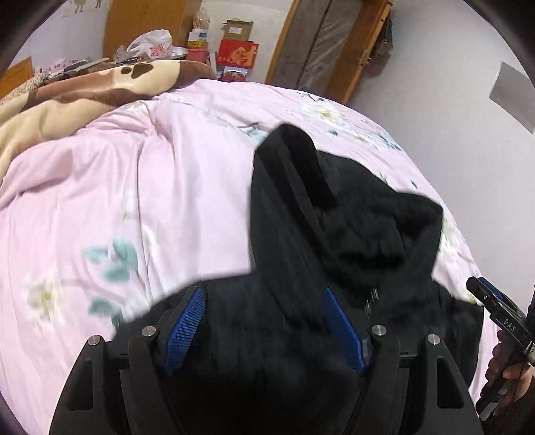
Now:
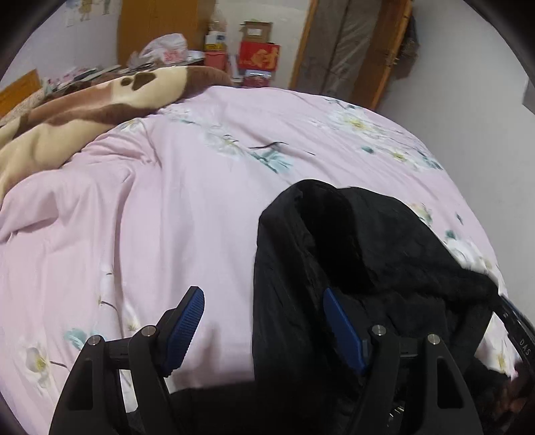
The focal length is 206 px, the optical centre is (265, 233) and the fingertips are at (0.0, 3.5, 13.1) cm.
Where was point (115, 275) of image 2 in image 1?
[137, 205]
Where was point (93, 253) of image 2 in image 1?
[112, 195]
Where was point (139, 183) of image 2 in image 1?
[149, 147]
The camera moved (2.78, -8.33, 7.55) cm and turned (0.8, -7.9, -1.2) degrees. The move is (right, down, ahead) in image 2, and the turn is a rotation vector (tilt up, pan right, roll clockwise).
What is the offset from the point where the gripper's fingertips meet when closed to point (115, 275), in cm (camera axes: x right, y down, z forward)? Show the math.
In image 1: (137, 205)
Lens distortion: too large to triangulate
Depth ≈ 17.5 cm
Right of the camera ≈ -16.1 cm
Down from the camera ≈ 4.5 cm
Offset = (right, down, depth) - fingertips = (-16.1, 4.5, 17.5) - (0.0, 3.5, 13.1) = (-16.1, 1.0, 4.4) cm
Between the fingers? no
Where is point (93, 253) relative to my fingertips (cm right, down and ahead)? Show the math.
In image 1: (112, 195)
Lens distortion: too large to triangulate
Depth ≈ 19.1 cm
Right of the camera ≈ -21.5 cm
Down from the camera ≈ 2.5 cm
Offset = (right, down, depth) - fingertips = (-21.5, 2.5, 19.1) - (0.0, 3.5, 13.1) = (-21.5, -1.0, 6.0) cm
Between the fingers? no
